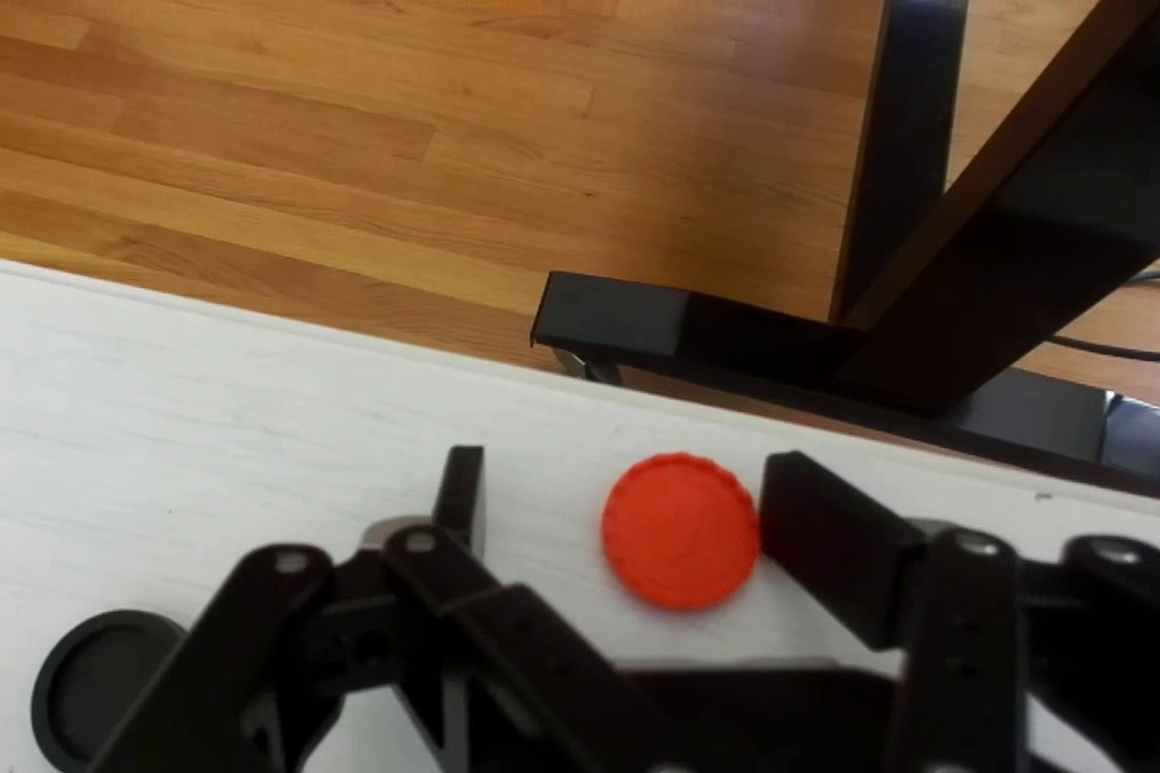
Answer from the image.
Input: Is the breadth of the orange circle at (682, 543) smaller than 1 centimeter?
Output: No
